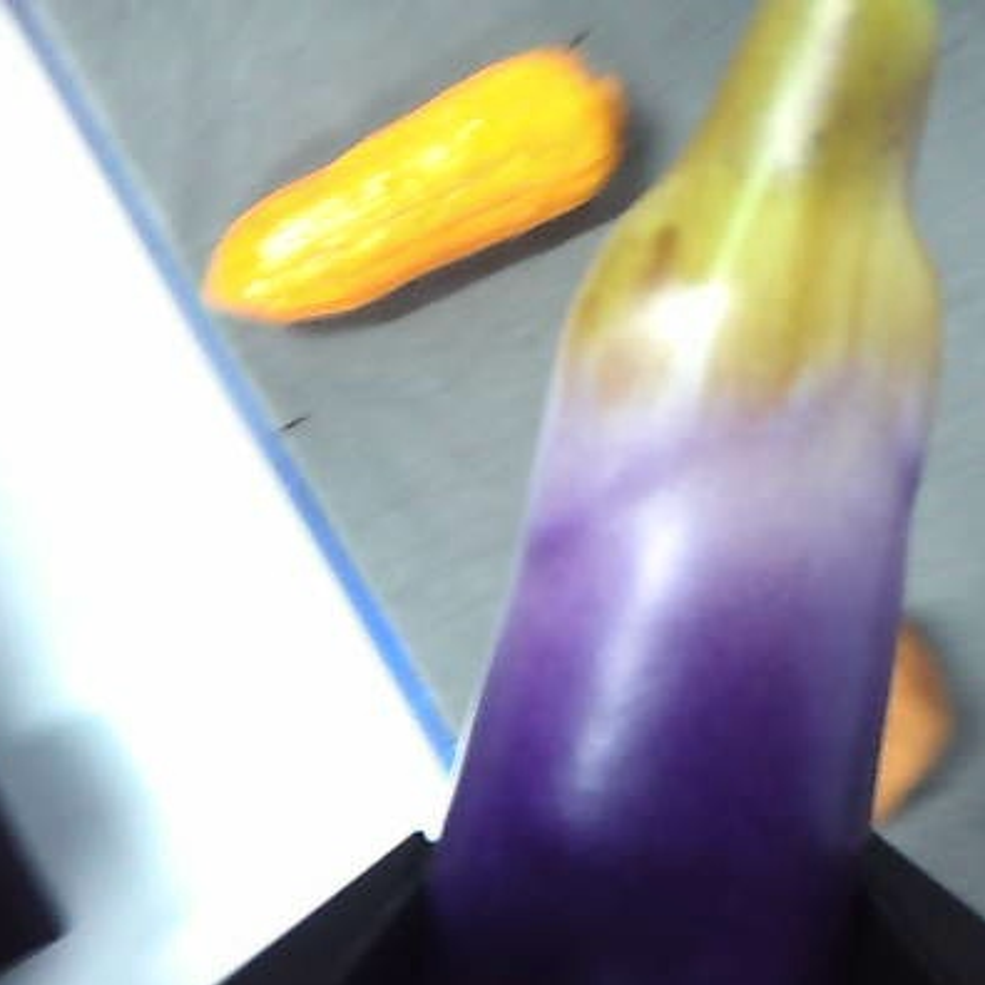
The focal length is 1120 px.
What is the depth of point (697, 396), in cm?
9.9
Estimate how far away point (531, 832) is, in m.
0.10
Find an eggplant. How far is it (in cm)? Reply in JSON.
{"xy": [687, 722], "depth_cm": 9.4}
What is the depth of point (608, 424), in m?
0.10
